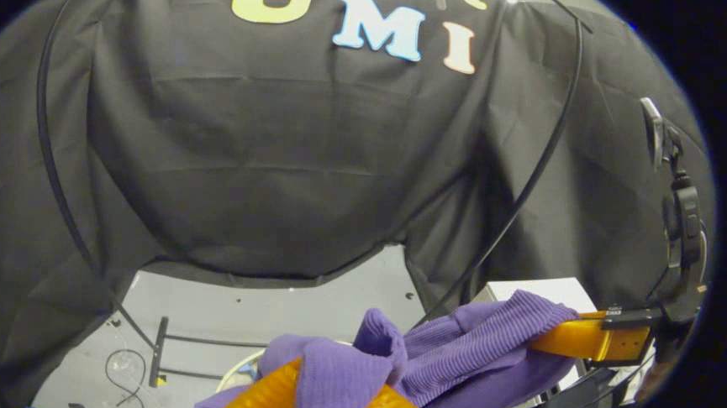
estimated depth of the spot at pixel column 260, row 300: 41.4in
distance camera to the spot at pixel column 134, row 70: 21.4in
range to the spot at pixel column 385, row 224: 50.6in
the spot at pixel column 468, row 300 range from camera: 43.2in
